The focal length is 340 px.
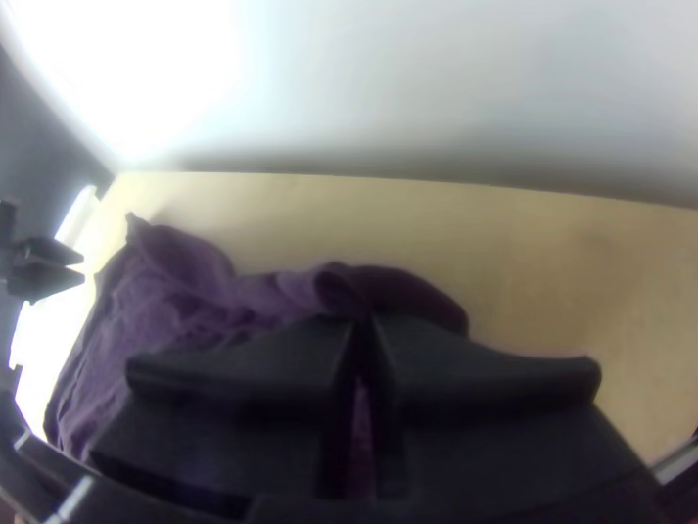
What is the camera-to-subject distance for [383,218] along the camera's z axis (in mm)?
273

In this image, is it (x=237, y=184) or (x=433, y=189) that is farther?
(x=237, y=184)

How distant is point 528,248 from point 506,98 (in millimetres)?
167

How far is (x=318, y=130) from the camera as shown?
0.44m

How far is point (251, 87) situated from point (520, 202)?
0.38 meters

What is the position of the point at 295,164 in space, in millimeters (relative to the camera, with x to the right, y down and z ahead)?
(-90, -159, 532)

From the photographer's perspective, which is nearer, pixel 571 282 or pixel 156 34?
pixel 571 282

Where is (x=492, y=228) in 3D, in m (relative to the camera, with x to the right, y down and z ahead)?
(0.105, -0.023, 0.229)

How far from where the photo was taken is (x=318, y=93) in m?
0.38

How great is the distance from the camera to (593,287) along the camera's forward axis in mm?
177

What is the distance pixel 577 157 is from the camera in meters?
0.29

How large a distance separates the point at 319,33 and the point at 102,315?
44.9 centimetres

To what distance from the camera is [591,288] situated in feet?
0.58

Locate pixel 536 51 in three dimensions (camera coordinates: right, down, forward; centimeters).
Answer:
(16.3, -17.8, 21.4)

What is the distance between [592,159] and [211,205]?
17.71 inches

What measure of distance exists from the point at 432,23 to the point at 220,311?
0.32m

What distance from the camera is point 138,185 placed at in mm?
545

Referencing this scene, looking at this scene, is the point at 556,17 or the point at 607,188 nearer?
the point at 556,17

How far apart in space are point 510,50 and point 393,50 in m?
0.12

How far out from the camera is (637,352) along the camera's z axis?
0.14m

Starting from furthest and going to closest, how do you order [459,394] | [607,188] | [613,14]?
1. [607,188]
2. [613,14]
3. [459,394]

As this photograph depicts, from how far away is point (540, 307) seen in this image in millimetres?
189

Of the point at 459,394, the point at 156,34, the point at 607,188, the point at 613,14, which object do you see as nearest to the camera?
the point at 459,394
